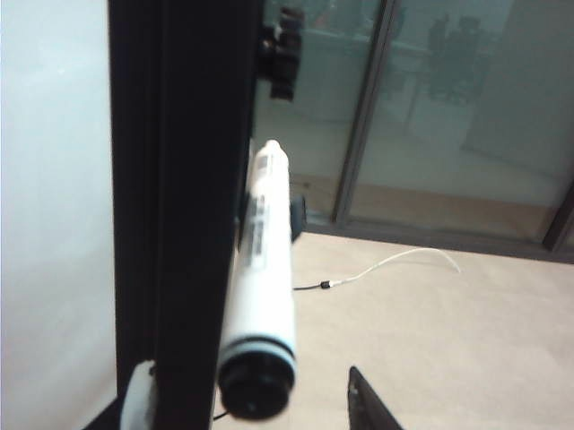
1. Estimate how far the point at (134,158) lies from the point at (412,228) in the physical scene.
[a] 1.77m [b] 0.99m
a
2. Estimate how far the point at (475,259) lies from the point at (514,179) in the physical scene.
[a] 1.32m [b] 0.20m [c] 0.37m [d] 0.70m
c
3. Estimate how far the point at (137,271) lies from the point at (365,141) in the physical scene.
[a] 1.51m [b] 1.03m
a
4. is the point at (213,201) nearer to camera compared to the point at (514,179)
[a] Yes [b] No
a
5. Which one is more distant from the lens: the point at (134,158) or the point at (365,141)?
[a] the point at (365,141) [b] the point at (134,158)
a
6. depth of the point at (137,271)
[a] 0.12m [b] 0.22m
a
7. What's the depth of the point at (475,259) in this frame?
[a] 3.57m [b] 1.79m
b
